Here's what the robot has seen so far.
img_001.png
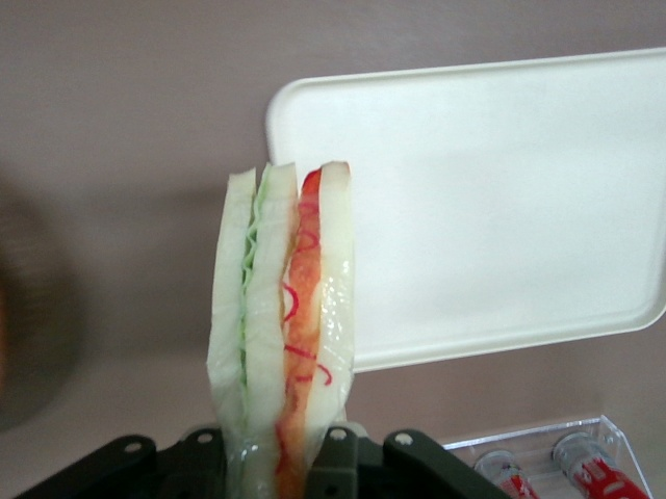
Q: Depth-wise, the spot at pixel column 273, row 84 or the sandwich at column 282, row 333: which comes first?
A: The sandwich at column 282, row 333
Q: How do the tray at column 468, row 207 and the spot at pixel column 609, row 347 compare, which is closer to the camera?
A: The tray at column 468, row 207
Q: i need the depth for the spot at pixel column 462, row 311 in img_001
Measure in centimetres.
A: 39.5 cm
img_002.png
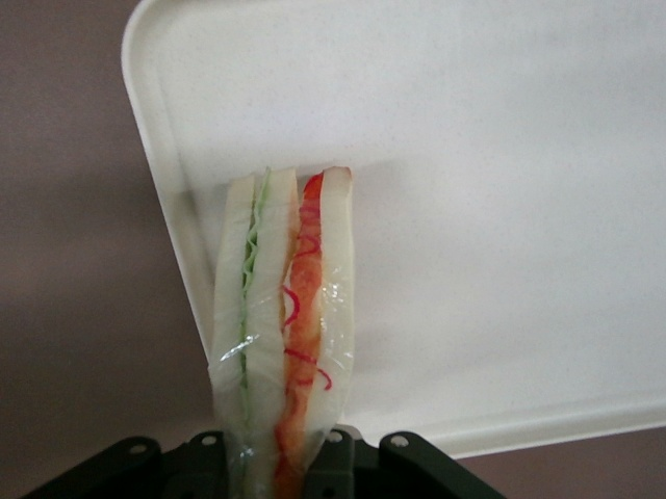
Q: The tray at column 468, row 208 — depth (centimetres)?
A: 20.7 cm
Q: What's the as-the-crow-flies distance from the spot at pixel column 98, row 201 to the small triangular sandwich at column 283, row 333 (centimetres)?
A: 13.6 cm
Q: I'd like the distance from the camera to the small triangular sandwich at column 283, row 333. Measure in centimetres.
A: 12.3 cm
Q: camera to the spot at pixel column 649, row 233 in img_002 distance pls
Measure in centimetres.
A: 21.6 cm
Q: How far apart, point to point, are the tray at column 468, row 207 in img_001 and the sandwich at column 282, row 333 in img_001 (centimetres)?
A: 28.3 cm
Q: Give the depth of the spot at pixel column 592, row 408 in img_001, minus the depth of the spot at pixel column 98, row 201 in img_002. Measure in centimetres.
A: 25.5 cm
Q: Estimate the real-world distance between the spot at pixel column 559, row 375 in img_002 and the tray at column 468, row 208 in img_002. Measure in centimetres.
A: 12.4 cm
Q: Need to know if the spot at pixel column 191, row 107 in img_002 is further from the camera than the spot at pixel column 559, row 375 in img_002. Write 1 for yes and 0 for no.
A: 0
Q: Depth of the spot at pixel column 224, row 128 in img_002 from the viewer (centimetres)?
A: 18.8 cm
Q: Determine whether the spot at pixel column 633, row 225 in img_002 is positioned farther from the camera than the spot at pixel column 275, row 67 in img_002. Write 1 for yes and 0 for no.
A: 1
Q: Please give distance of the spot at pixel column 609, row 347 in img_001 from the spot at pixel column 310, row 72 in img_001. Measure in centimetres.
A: 41.1 cm
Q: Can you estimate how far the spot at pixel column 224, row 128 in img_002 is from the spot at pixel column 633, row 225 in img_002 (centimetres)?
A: 21.7 cm
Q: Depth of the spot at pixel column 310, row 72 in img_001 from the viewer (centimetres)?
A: 31.4 cm
